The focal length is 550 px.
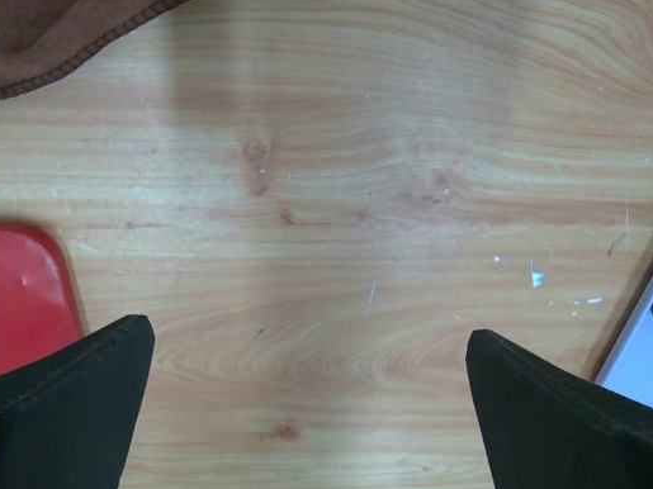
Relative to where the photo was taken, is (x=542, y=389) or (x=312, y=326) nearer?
(x=542, y=389)

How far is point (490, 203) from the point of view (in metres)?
0.284

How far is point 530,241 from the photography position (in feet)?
0.972

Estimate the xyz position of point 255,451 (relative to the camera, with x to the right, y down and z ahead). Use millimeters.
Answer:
(-45, 130, 336)

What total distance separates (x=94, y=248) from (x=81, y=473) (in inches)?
7.19

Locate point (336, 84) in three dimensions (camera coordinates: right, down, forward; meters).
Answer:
(0.004, -0.072, 0.249)

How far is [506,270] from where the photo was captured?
30.2 cm

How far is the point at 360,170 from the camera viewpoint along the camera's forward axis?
26.7cm

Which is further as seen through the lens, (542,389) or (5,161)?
(5,161)

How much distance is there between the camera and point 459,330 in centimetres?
31.5

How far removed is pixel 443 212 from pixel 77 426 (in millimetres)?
217

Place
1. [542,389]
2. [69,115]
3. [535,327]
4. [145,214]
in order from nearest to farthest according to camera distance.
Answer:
[542,389]
[69,115]
[145,214]
[535,327]

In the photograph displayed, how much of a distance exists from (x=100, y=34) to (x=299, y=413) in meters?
0.228

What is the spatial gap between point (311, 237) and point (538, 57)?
135mm

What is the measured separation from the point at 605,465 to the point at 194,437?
288mm

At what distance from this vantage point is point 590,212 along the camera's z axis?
0.293 metres

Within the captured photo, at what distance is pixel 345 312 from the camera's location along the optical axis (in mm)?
300

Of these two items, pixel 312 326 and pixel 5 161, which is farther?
pixel 312 326

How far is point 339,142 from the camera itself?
0.260m

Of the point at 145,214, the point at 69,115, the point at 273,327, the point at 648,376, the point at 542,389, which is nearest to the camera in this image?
the point at 542,389

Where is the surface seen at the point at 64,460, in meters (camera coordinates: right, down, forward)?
(-0.047, 0.039, 0.095)

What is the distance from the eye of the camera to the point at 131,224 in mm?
264

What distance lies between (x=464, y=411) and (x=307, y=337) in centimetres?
11.7
